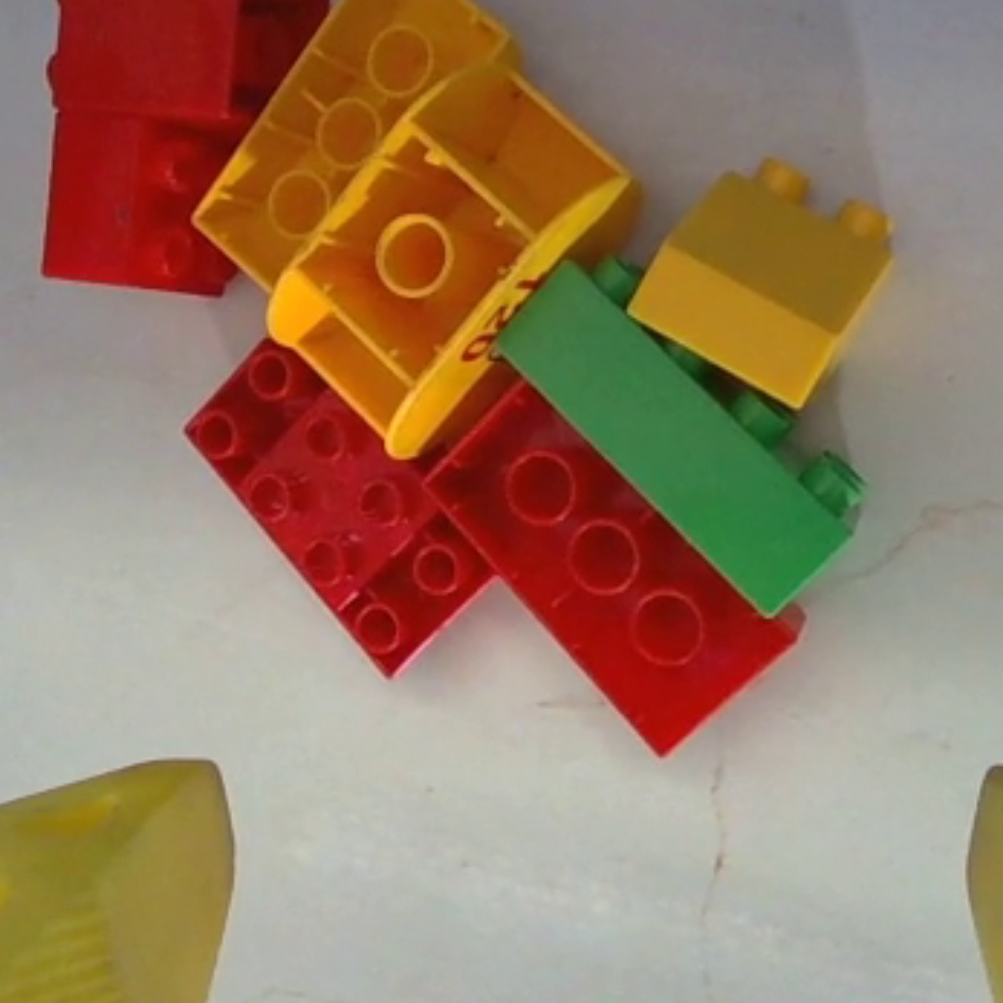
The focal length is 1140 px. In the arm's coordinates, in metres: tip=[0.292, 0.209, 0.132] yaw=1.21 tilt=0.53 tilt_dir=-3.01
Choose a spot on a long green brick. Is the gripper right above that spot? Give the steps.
Long green brick: pixel (761, 515)
Where the gripper would land: (757, 616)
Error right in the image ≈ 0.002 m
Error up in the image ≈ 0.017 m
Image right, in the arm's axes = (cos(yaw), sin(yaw)) = (cos(1.21), sin(1.21)) = (0.353, 0.936)
Image up, in the arm's axes = (-sin(yaw), cos(yaw)) = (-0.936, 0.353)
Move = error right × image right + error up × image up = 0.002 × (0.353, 0.936) + 0.017 × (-0.936, 0.353) = (-0.015, 0.008) m
New position = tip + move = (0.292, 0.209) + (-0.015, 0.008) = (0.277, 0.217) m
Distance to move = √((-0.015)² + 0.008²) = 0.017 m
Lined up (within 0.02 m)? 0.017 < 0.02, so yes
